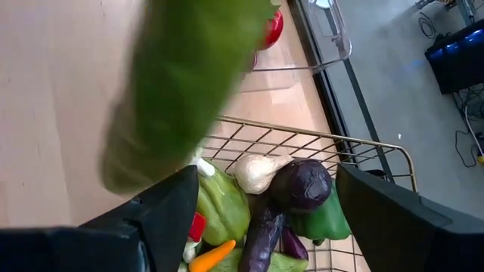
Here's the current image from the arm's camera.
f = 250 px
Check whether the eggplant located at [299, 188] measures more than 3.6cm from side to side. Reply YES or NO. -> YES
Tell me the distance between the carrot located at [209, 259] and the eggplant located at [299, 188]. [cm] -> ~11.9cm
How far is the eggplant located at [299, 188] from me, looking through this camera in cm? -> ~26.0cm
